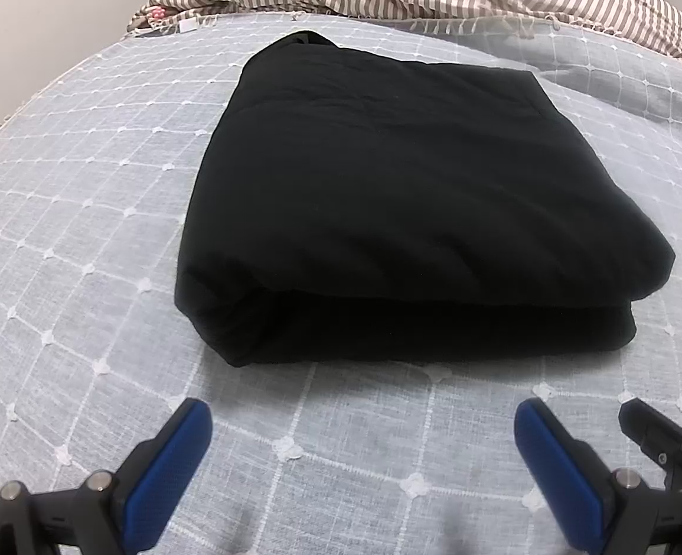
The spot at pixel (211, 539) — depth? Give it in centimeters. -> Maybe 13.6 centimetres.
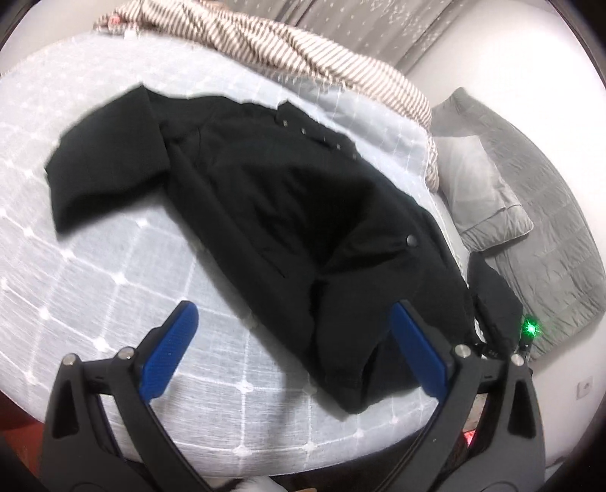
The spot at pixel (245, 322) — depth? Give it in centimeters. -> Maybe 21.6 centimetres.
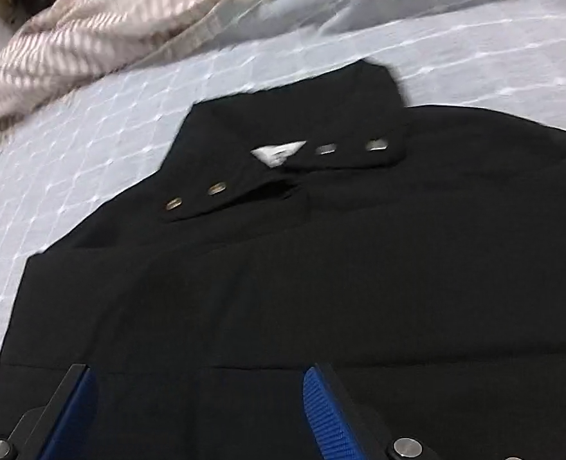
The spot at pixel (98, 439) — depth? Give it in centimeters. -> Maybe 22.6 centimetres.
